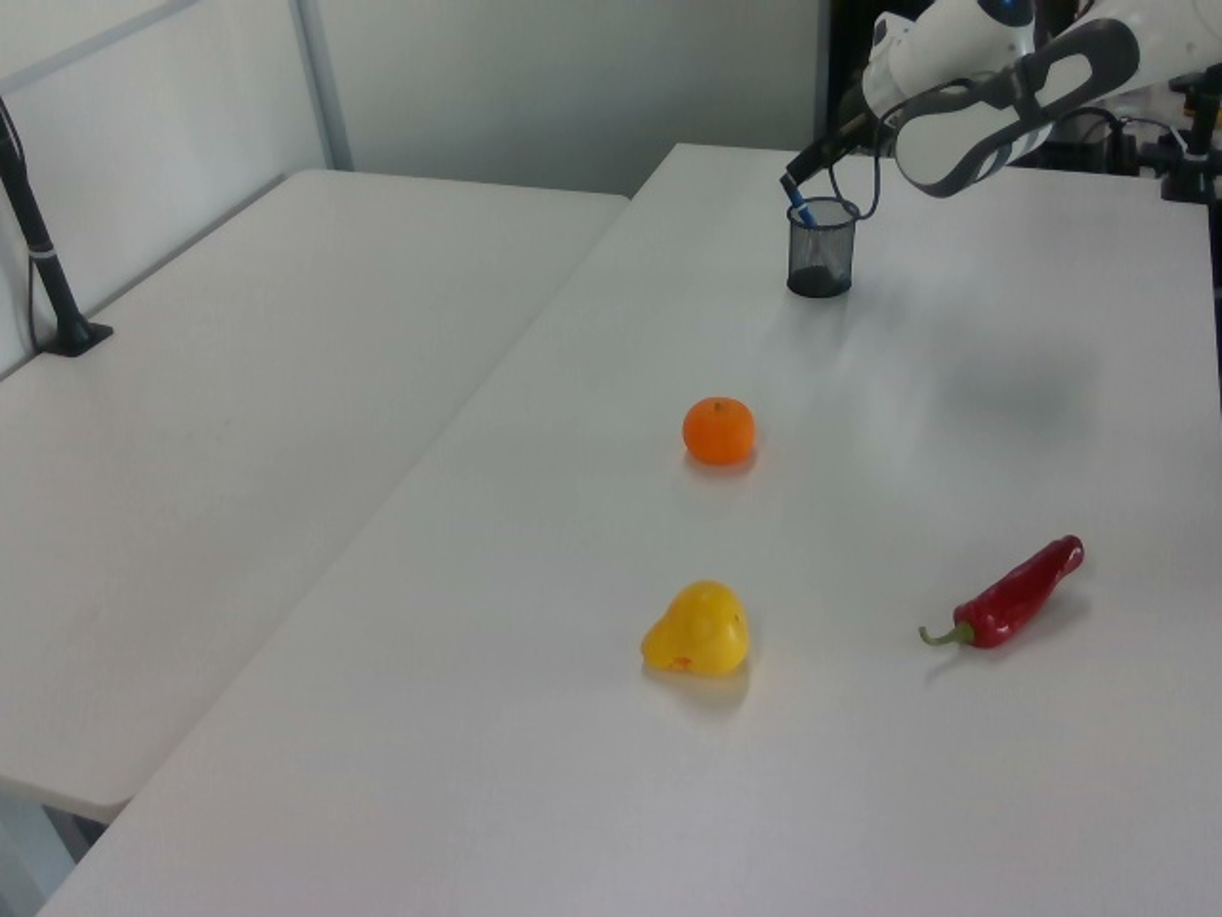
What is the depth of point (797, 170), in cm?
135.1
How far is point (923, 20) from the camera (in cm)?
117.4
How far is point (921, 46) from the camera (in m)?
1.175
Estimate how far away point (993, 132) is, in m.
1.076
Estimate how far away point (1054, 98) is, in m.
1.025
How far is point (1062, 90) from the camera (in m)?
1.018
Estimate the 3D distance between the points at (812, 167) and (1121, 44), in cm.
40.7
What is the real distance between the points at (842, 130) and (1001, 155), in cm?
22.3
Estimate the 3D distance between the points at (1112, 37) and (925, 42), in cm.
22.9
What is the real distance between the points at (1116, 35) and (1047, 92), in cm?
7.2
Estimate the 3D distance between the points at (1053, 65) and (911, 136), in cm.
15.1
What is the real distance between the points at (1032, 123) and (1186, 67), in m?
0.129
